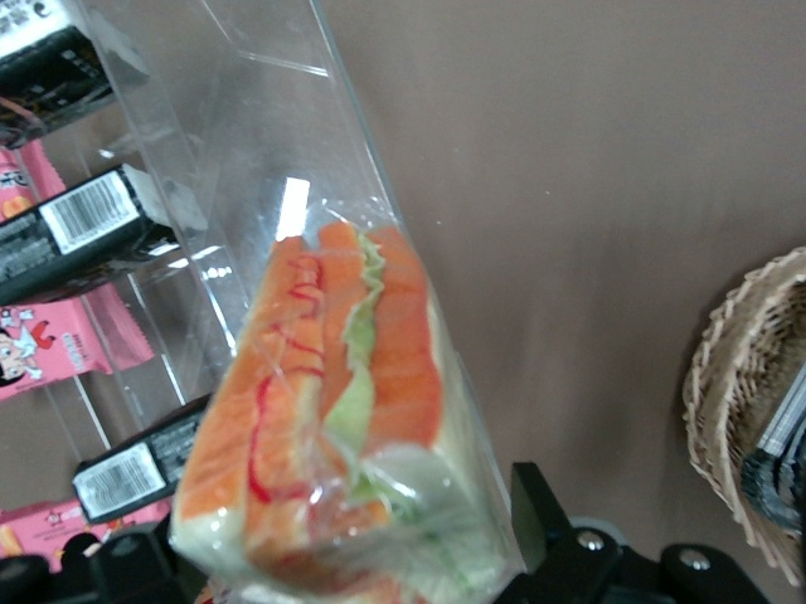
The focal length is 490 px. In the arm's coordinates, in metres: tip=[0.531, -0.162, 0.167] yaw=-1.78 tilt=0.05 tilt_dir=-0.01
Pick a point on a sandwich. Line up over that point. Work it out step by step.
Sandwich: at (341, 402)
Going straight down, the gripper lands at: (398, 359)
Gap right in the image ≈ 0.000 m
Gap up in the image ≈ 0.041 m (measured in the arm's xy plane; from this camera angle, the point appears below the landing spot)
Image right, in the arm's axes = (cos(yaw), sin(yaw)) = (cos(-1.78), sin(-1.78)) = (-0.208, -0.978)
Image up, in the arm's axes = (-sin(yaw), cos(yaw)) = (0.978, -0.208)
Move = gap right × image right + gap up × image up = 0.000 × (-0.208, -0.978) + 0.041 × (0.978, -0.208) = (0.040, -0.009) m
New position = tip + move = (0.531, -0.162) + (0.040, -0.009) = (0.571, -0.171) m
Distance to move = √(0.040² + (-0.009)²) = 0.041 m
Lined up before the move (within 0.02 m)? 0.041 ≥ 0.02, so no
